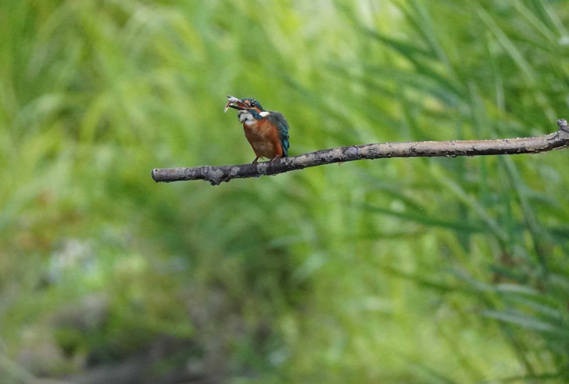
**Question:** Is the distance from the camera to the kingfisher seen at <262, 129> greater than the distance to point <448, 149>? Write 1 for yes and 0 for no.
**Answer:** 1

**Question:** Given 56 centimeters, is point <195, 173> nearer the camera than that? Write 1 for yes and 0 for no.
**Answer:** 0

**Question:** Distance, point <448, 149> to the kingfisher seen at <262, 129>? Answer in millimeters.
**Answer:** about 539 millimeters

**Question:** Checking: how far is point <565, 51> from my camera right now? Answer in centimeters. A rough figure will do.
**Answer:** about 198 centimeters

